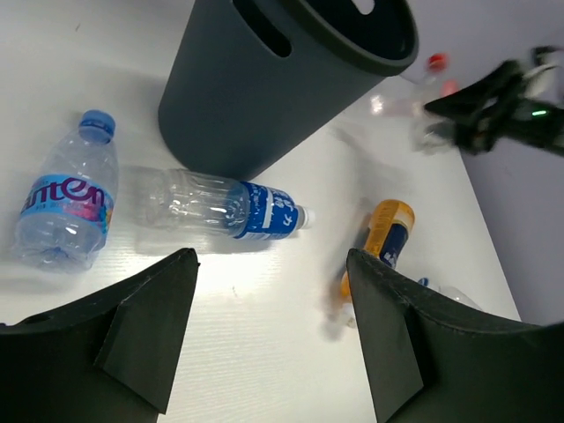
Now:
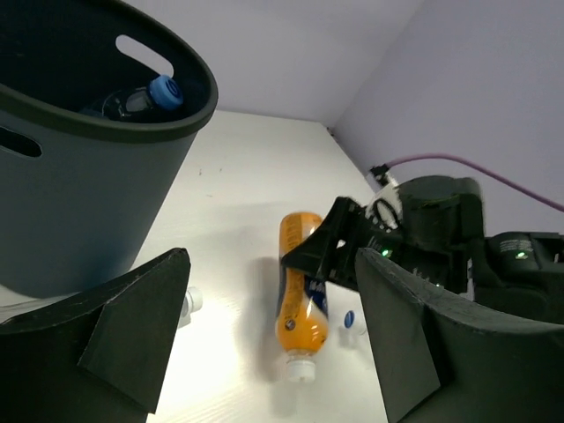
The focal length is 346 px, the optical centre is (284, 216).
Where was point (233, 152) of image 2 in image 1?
hidden
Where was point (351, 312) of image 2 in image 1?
[425, 278]
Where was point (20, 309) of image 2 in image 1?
[181, 176]
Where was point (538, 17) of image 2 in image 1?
out of view
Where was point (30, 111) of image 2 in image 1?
[311, 20]
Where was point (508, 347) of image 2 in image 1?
on the gripper
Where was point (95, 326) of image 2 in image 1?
on the gripper
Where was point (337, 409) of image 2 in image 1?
hidden
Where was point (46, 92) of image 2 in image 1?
out of view
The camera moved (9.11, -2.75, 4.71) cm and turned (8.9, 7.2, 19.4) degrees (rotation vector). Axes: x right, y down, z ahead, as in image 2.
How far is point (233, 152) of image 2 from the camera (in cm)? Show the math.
Same point in image 1: hidden, so can't triangulate
Estimated depth ≈ 67.8 cm
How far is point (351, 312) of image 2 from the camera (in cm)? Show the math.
Same point in image 1: (425, 278)
Lens distortion: small
Corrected for the turn = (425, 278) rotated by (-8.9, -7.2, -19.4) degrees = (402, 287)
Parallax in x = 402 − 351 = 51 px
Pixels from centre = 402 − 284 = 118 px
Depth = (focal length × move right − pixels from centre × move ahead) ÷ parallax = (346 × 9.11 − 118 × 4.71) ÷ 51 = (3152.06 − 555.78) ÷ 51 = 2596.28 ÷ 51 = 50.9 cm
